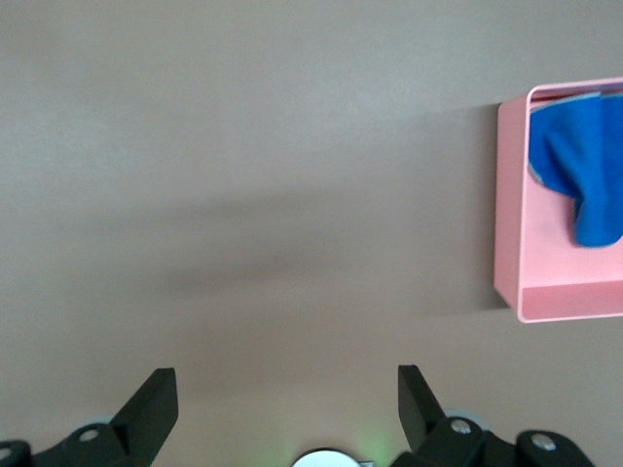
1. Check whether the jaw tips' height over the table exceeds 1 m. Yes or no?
No
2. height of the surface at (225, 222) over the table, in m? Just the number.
0.000
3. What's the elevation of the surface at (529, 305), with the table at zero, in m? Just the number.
0.058
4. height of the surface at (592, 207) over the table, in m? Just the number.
0.039
